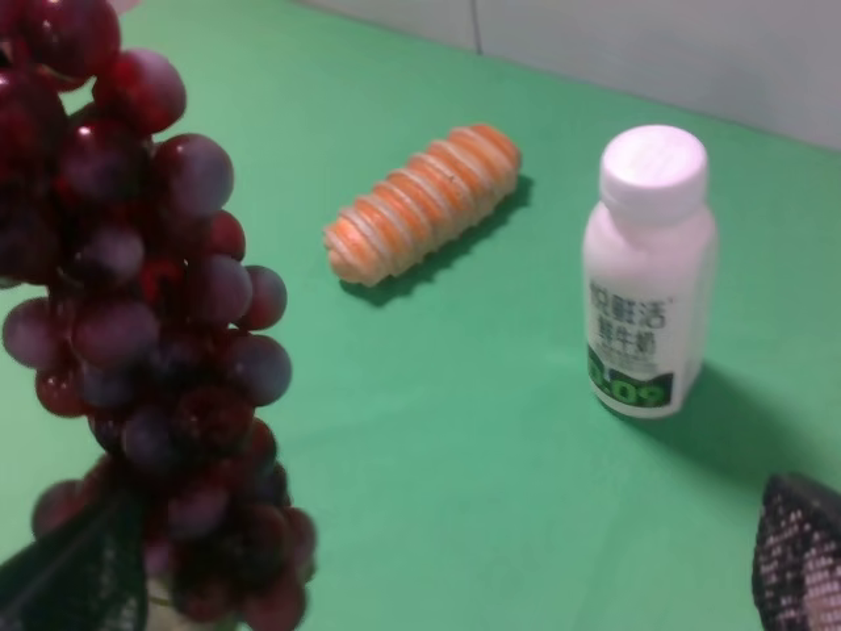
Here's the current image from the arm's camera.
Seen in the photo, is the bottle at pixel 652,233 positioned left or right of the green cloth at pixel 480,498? Right
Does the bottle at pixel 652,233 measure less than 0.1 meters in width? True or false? True
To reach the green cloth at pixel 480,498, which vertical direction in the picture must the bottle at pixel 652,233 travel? Down
